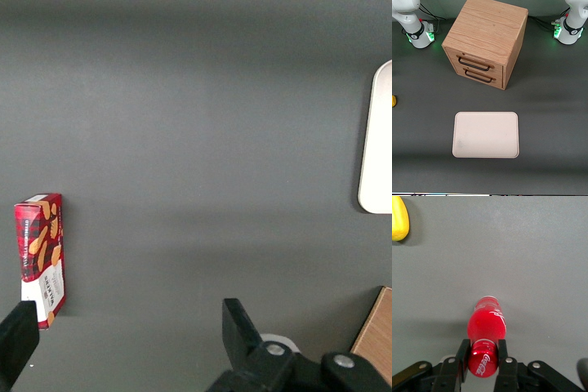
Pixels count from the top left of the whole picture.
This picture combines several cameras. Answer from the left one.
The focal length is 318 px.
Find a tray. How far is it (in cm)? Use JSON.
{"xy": [387, 139], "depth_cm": 53.3}
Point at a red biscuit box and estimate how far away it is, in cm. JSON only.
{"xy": [41, 257], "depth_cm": 47.1}
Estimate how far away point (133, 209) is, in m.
0.548
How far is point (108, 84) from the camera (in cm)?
51.3
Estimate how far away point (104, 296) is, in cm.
57.3
